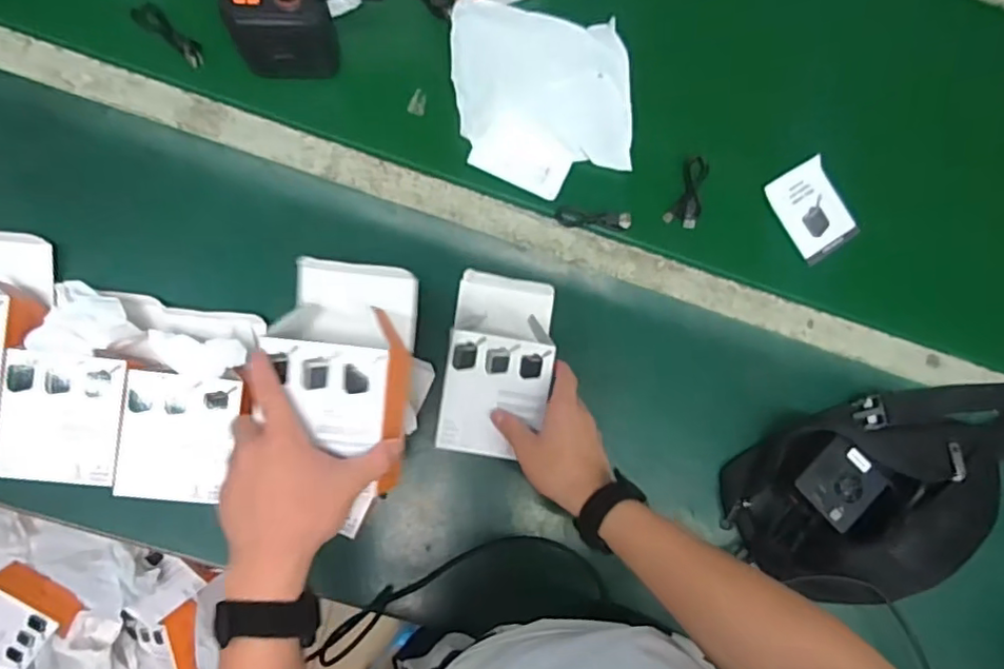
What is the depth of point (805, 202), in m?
0.677
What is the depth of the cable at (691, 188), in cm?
66.6
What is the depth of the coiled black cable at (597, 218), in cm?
65.3
